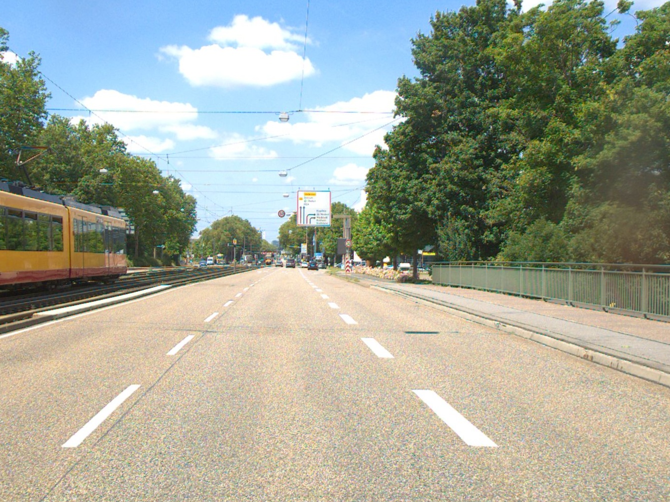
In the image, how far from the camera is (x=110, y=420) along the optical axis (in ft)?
24.2

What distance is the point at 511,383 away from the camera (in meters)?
10.2

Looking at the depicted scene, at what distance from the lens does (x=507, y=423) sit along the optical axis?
7.74 m

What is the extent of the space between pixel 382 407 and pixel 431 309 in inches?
647

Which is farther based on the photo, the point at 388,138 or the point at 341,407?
the point at 388,138

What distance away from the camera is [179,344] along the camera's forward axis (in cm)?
1379

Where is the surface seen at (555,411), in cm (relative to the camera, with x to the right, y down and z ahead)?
(222, 154, 832)

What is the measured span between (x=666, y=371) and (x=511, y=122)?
32800 millimetres

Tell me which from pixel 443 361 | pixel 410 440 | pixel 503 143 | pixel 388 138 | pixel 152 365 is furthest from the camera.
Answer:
pixel 388 138

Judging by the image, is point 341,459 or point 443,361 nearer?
point 341,459

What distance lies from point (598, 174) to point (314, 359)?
2663cm

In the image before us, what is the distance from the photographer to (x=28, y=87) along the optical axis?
55100 millimetres

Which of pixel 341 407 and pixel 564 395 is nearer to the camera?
pixel 341 407

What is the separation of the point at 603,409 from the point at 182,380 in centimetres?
487

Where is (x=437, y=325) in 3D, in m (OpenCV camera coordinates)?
(2.33, 1.61, 18.66)

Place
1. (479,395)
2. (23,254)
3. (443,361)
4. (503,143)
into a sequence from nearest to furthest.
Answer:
(479,395) → (443,361) → (23,254) → (503,143)

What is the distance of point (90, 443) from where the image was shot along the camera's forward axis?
644 centimetres

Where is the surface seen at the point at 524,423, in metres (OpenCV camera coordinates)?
(1.80, 1.56, 7.81)

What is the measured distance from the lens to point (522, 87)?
38.4 metres

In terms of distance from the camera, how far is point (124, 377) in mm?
10048

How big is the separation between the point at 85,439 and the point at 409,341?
9085 millimetres

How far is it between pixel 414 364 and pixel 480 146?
34511 mm

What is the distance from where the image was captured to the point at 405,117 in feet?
151
